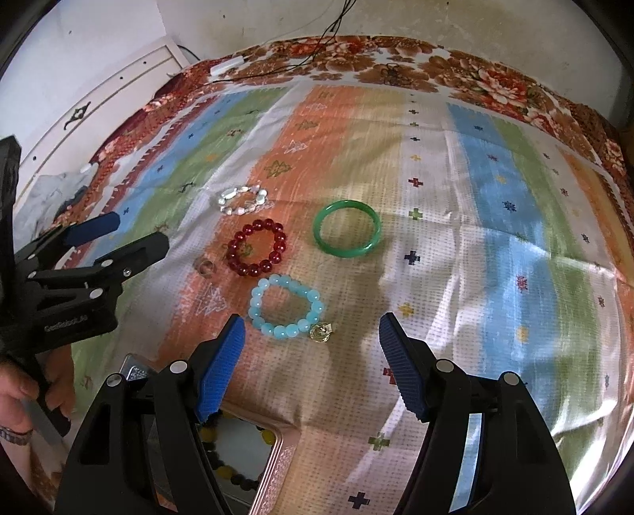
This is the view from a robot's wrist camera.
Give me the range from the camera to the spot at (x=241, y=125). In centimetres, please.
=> Depth: 42.3 cm.
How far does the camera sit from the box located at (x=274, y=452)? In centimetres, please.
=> The depth is 10.3 cm.
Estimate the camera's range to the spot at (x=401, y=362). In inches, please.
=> The depth is 3.5 in.
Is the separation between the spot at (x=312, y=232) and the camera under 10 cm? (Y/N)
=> N
